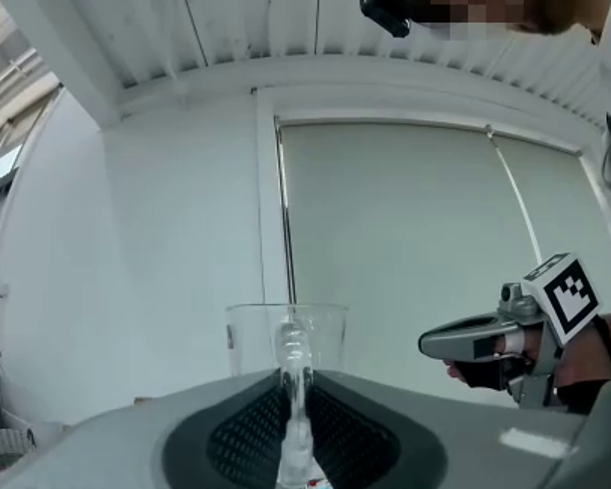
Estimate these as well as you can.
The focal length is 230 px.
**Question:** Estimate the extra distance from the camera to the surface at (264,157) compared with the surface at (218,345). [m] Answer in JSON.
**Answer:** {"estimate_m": 0.274}

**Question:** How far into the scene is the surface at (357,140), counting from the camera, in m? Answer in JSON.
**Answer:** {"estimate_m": 1.422}

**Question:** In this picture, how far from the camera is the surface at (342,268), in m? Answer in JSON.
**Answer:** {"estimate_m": 1.154}

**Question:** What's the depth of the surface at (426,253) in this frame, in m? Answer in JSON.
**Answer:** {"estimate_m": 1.193}

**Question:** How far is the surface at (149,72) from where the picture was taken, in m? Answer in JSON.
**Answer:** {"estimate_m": 1.193}

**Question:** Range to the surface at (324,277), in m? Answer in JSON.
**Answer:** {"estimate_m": 1.136}

